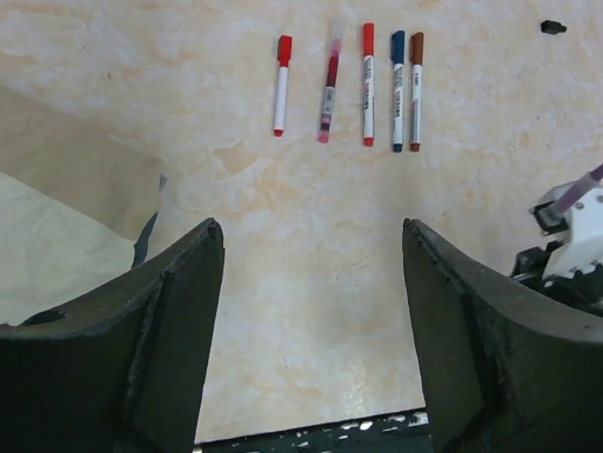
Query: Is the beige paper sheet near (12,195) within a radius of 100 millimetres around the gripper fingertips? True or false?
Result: False
